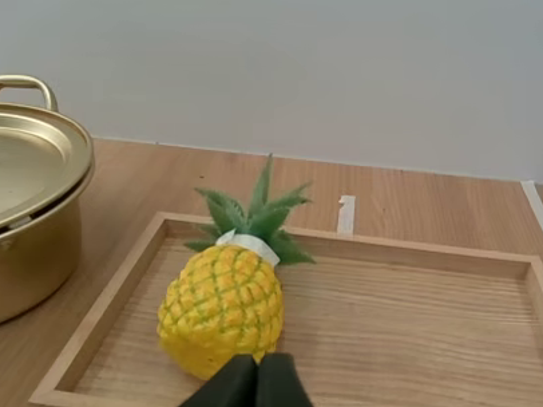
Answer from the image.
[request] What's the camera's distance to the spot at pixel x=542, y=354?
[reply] 27.6cm
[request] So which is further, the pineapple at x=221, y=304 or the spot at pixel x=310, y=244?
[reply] the spot at pixel x=310, y=244
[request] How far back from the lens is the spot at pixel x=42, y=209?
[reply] 27.8cm
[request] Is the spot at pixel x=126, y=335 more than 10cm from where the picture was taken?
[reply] yep
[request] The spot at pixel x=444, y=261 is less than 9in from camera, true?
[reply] nope
